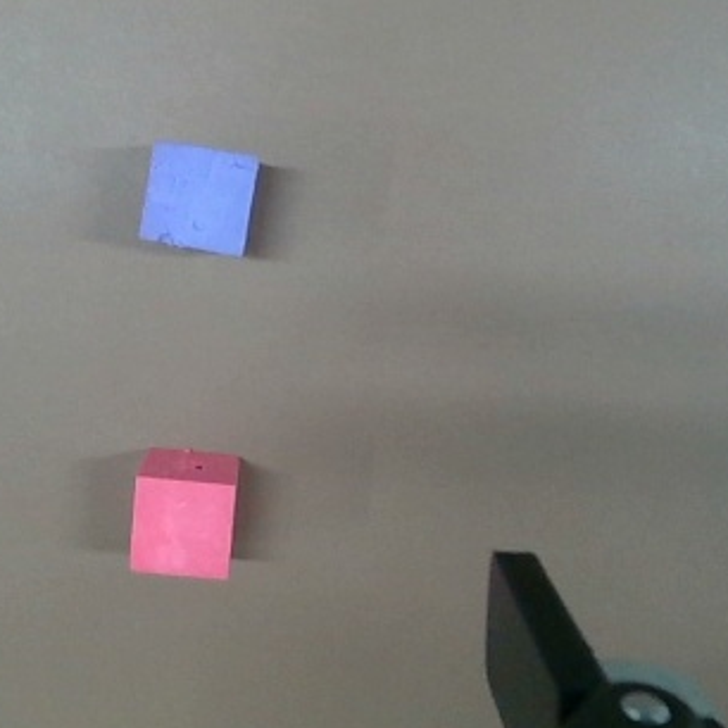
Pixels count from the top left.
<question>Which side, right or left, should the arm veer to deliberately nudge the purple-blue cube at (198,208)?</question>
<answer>left</answer>
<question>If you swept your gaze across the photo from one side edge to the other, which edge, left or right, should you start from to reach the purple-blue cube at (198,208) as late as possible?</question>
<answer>right</answer>
